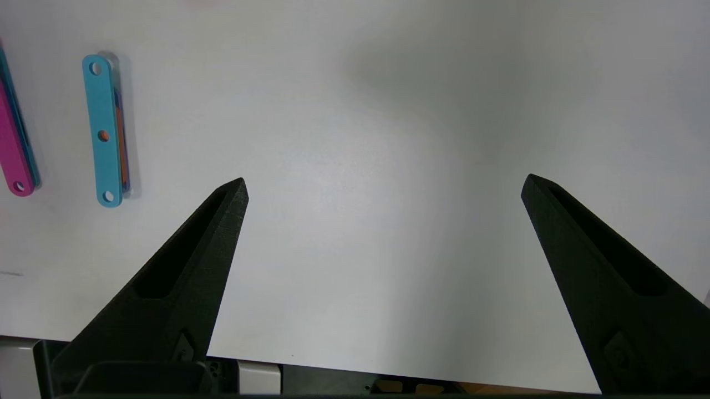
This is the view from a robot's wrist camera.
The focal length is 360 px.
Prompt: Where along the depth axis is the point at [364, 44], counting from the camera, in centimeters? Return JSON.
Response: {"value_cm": 26.4}

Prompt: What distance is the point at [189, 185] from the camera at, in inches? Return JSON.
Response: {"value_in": 11.9}

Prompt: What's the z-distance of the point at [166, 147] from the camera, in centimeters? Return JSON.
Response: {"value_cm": 29.3}

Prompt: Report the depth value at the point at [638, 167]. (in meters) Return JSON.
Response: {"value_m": 0.278}

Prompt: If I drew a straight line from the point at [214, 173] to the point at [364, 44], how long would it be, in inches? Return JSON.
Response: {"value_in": 6.2}

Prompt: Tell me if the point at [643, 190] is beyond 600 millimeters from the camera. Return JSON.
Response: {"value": false}

